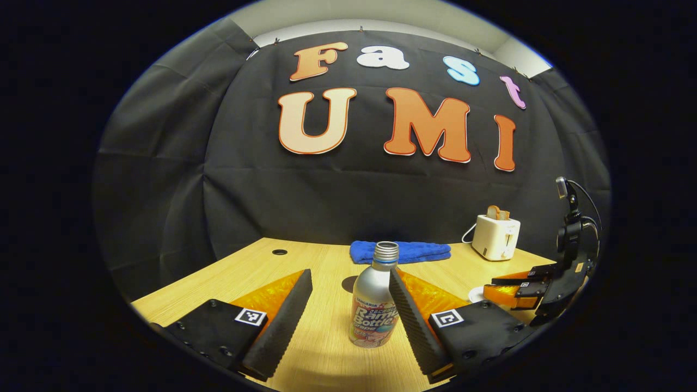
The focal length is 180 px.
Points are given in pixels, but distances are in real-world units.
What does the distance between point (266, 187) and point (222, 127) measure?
379 mm

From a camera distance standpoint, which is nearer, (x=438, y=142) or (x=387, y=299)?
(x=387, y=299)

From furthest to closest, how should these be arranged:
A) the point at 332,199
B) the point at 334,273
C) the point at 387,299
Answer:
1. the point at 332,199
2. the point at 334,273
3. the point at 387,299

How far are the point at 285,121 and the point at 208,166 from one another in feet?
1.31

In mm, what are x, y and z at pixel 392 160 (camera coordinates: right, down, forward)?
(147, -148, 559)

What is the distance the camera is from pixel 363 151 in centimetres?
55.6

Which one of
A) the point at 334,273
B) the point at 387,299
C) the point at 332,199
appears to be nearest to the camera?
the point at 387,299

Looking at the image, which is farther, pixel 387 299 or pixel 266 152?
pixel 266 152

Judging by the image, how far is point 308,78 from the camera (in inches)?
20.61

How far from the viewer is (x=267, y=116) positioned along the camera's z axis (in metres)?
0.55

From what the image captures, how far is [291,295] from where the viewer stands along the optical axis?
0.10 m

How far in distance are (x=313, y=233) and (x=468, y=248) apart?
2.097 feet

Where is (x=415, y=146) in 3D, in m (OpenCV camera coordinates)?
(0.228, -0.206, 0.542)

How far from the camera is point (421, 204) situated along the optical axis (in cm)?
59.0

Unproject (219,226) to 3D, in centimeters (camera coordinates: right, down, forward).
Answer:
(-57.0, 13.6, 60.8)

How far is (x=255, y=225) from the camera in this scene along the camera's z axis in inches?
24.52

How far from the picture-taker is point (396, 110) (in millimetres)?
522

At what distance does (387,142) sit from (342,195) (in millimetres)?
258

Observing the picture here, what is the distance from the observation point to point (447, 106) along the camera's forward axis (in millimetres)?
507

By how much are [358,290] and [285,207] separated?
1.669ft

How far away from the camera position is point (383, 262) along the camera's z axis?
0.17m

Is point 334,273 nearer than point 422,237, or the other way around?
point 334,273

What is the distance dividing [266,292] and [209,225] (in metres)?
0.76
